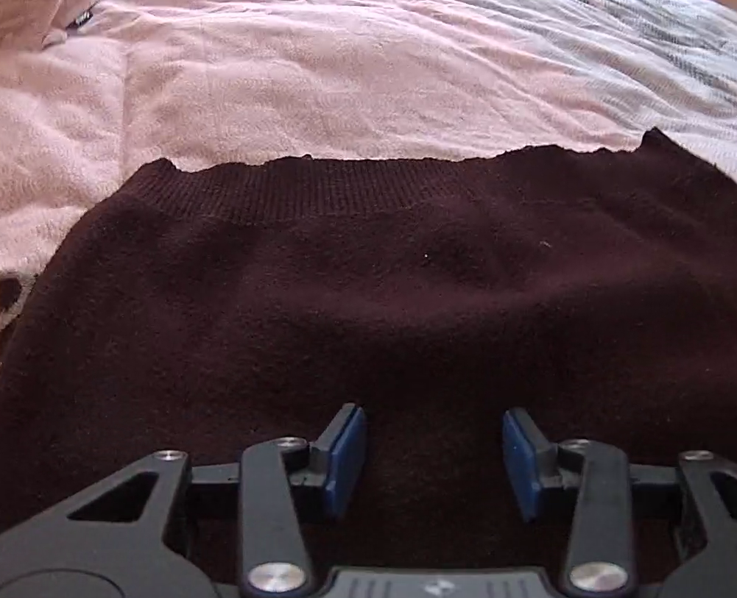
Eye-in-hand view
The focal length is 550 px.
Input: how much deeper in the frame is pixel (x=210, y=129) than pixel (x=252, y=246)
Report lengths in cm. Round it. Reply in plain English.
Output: Pixel (x=210, y=129) is farther by 10cm.
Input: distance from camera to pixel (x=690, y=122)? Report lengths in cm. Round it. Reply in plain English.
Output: Looks like 41cm.
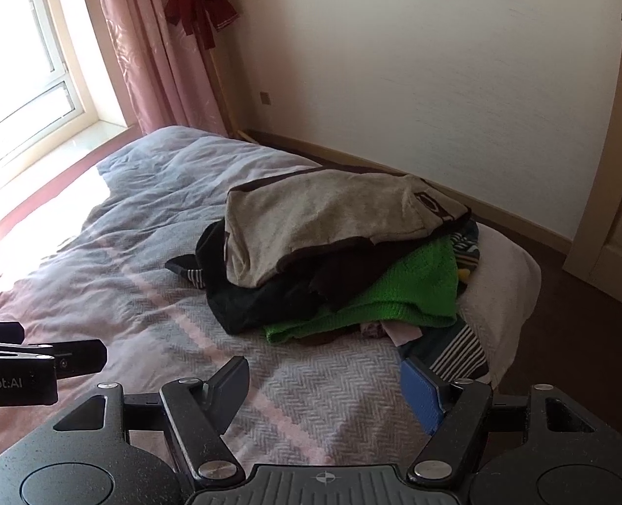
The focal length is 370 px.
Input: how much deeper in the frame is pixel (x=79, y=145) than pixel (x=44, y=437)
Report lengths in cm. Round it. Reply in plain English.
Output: Pixel (x=79, y=145) is farther by 180cm.
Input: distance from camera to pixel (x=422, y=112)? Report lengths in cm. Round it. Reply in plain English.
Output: Looks like 148cm.
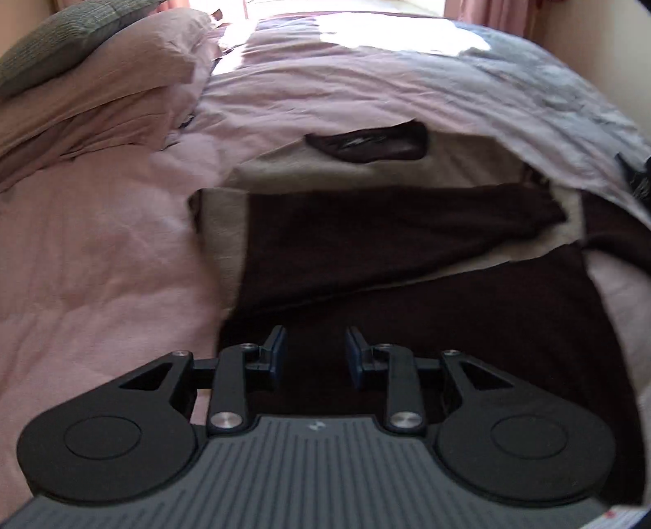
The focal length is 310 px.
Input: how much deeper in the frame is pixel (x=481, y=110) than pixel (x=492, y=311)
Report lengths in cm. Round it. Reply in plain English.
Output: Pixel (x=481, y=110) is farther by 20cm.
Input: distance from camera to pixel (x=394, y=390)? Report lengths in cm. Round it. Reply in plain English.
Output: Looks like 7cm.
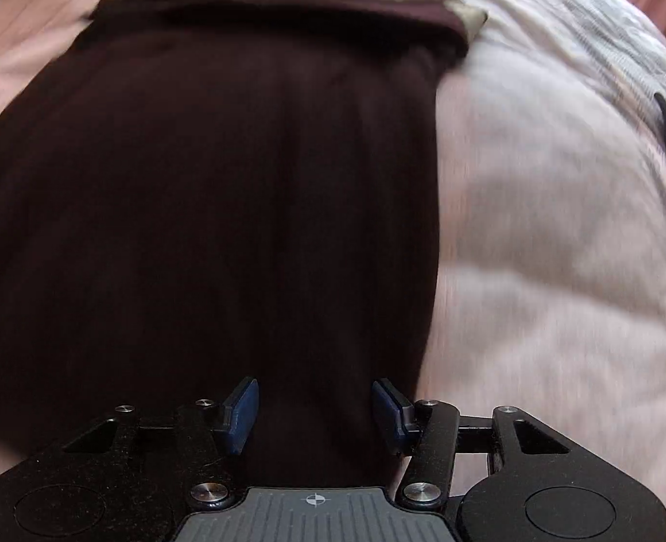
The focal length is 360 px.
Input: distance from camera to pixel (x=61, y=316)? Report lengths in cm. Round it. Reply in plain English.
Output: Looks like 12cm.
